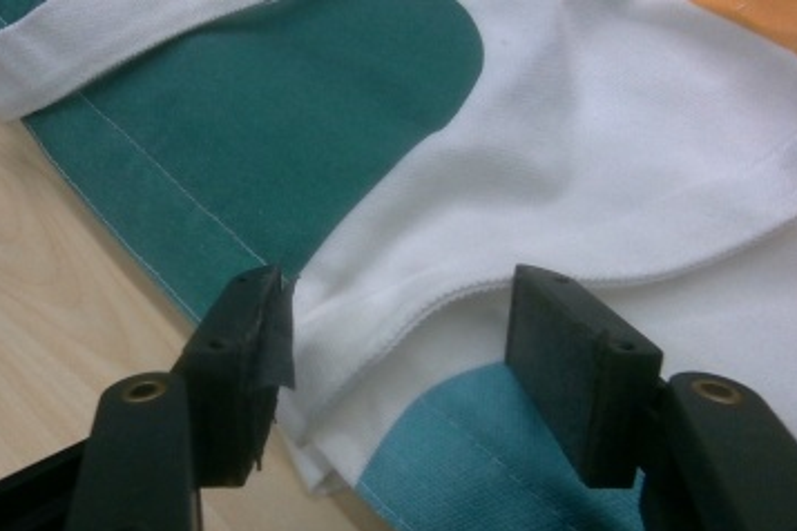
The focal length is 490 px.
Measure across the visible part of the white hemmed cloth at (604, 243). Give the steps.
Physical size ≈ 12.1 cm
Opposite edges: (327, 243), (778, 243)
Size in the image = 778 - 327 = 451 px
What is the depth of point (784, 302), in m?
0.12
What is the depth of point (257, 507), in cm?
12.3
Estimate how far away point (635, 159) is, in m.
0.16
